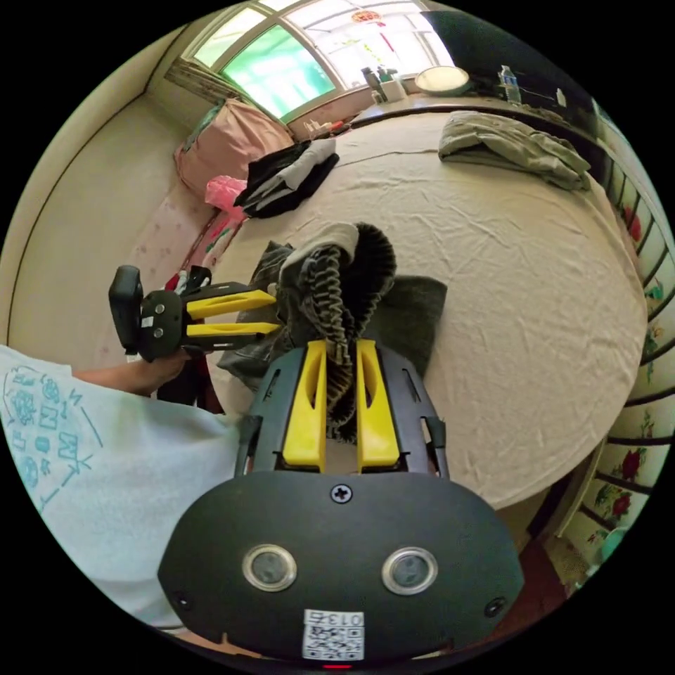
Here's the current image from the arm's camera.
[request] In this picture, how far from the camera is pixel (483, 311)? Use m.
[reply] 0.229 m
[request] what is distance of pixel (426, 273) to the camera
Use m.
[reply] 0.287 m
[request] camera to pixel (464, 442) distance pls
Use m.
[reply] 0.196 m
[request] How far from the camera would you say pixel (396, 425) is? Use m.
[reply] 0.069 m
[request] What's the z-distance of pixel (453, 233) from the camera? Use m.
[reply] 0.281 m
